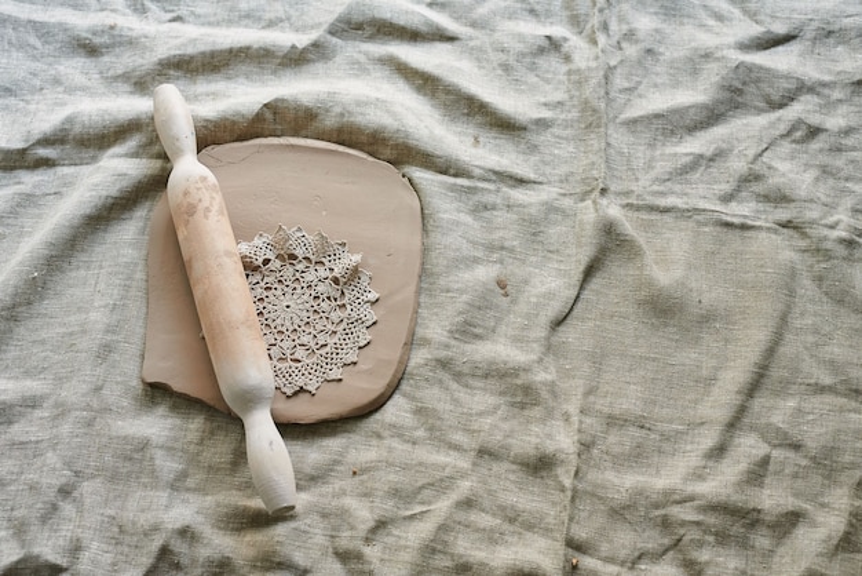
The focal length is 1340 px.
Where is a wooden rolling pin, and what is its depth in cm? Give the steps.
Pixel: (223, 299)
Opposite edges: (165, 84), (281, 510)
Size in the image = √((281 − 165)² + (510 − 84)²) = 442 px
Actual size ≈ 39.3 cm
Depth = focal length × actual size ÷ size in the image = 1340 × 39.3 ÷ 442 = 119.1 cm
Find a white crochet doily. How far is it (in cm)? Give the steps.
Pixel: (307, 305)
Opposite edges: (285, 228), (328, 379)
Size in the image = √((328 − 285)² + (379 − 228)²) = 157 px
Actual size ≈ 14.7 cm
Depth = focal length × actual size ÷ size in the image = 1340 × 14.7 ÷ 157 = 125.5 cm
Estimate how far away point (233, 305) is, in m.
1.189
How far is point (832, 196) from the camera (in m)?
1.327
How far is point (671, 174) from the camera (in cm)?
134.1
